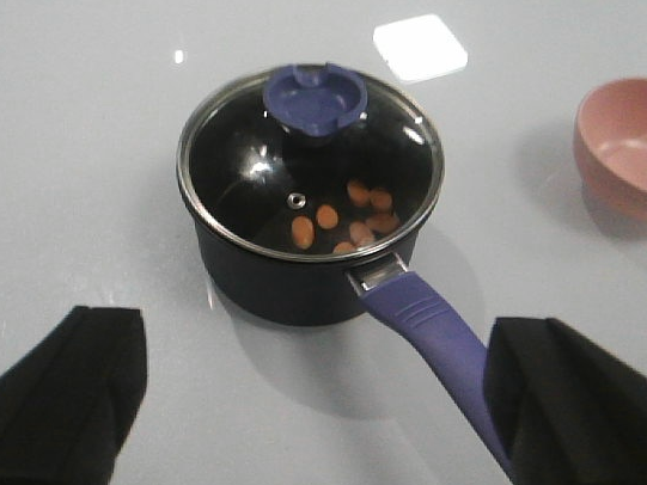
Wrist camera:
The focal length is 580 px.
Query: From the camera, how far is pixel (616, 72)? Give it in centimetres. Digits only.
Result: 60.7
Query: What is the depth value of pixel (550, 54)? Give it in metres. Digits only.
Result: 0.621
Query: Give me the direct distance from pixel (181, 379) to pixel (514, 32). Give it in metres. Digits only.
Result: 0.510
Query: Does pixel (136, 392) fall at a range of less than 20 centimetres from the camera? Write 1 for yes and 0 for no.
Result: 1
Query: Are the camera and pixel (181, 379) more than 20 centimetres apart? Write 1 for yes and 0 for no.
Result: 1
